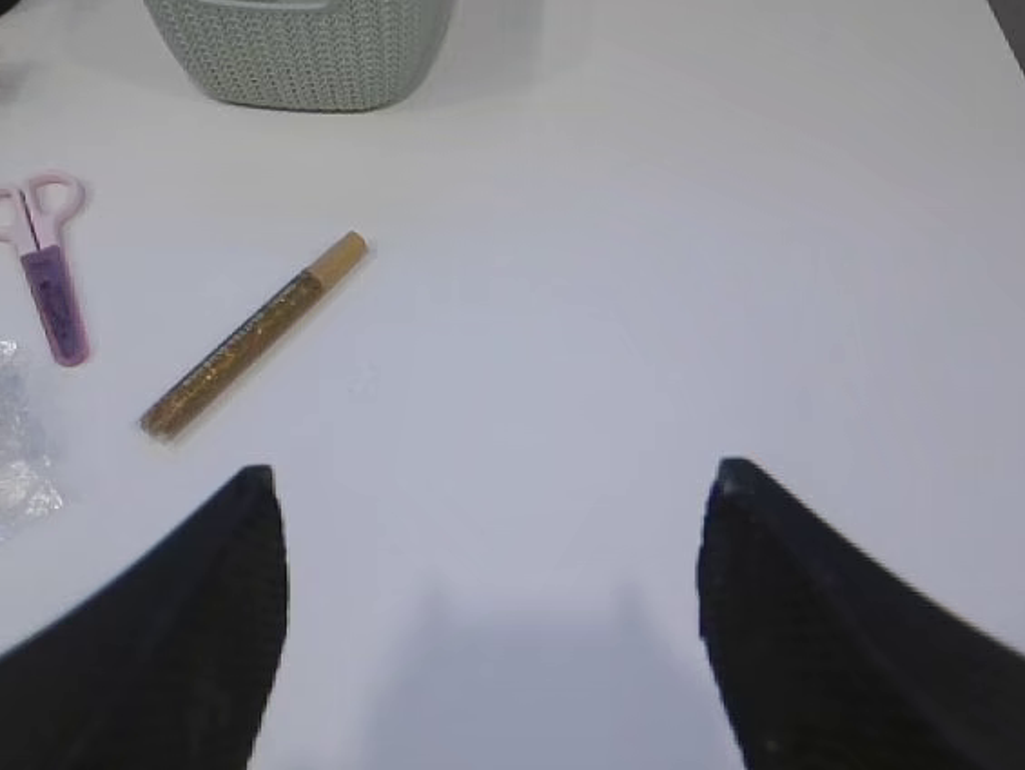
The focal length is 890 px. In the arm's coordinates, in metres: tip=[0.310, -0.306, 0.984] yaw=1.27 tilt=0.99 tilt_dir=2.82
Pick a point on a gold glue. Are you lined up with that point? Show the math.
Gold glue: at (254, 335)
Going straight down, the gripper lands at: (460, 718)
Gap right in the picture: about -0.091 m
Gap up in the picture: about 0.154 m
Picture right, in the arm's axes = (cos(yaw), sin(yaw)) = (cos(1.27), sin(1.27)) = (0.296, 0.955)
Picture up, in the arm's axes = (-sin(yaw), cos(yaw)) = (-0.955, 0.296)
Move = gap right * picture right + gap up * picture up = -0.091 * (0.296, 0.955) + 0.154 * (-0.955, 0.296) = (-0.174, -0.041) m
New position = tip + move = (0.310, -0.306) + (-0.174, -0.041) = (0.136, -0.347) m
Distance to move = sqrt((-0.174)^2 + (-0.041)^2) = 0.179 m
Lined up (within 0.02 m)? 0.179 >= 0.02, so no
